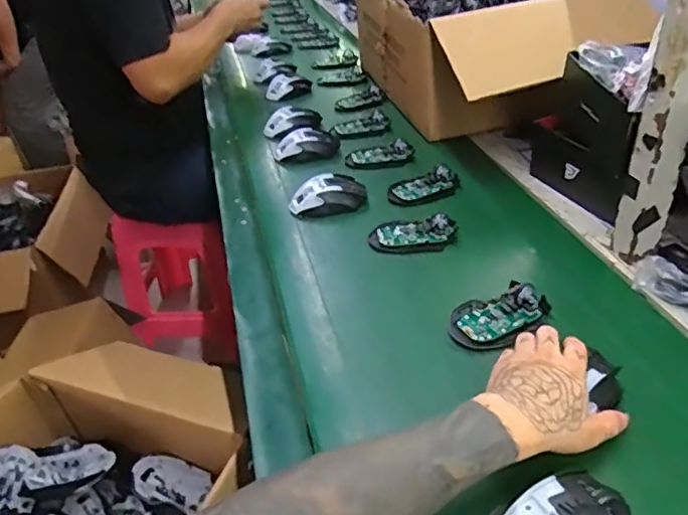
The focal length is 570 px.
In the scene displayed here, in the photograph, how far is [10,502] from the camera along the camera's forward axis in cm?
68.7

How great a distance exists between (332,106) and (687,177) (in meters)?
0.738

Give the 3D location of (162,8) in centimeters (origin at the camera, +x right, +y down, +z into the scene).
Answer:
(-38.7, -53.0, 120.8)

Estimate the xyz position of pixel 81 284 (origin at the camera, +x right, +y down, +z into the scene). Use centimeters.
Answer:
(-79.0, 8.0, 171.0)

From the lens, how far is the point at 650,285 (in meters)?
0.624

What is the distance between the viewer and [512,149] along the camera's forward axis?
1.000m

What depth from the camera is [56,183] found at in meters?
1.845

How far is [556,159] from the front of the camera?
82.0cm

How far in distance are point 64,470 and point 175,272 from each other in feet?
3.892

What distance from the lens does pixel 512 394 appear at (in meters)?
0.445

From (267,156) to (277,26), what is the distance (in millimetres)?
940

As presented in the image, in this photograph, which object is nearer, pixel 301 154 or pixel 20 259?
pixel 301 154

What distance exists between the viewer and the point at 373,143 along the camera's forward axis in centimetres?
101.2

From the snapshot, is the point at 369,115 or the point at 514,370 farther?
the point at 369,115

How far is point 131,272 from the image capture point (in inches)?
64.85

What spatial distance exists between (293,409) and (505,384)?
0.196 metres

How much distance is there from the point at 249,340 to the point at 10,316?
104.7cm

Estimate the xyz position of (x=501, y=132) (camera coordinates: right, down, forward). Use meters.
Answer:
(0.292, -0.232, 1.050)

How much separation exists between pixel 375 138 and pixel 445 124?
0.130m

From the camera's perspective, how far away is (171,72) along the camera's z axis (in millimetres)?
1107

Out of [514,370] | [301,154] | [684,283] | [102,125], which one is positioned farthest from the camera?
[102,125]

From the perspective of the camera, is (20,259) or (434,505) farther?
(20,259)

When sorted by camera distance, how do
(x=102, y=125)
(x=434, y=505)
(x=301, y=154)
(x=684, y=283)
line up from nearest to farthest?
(x=434, y=505), (x=684, y=283), (x=301, y=154), (x=102, y=125)
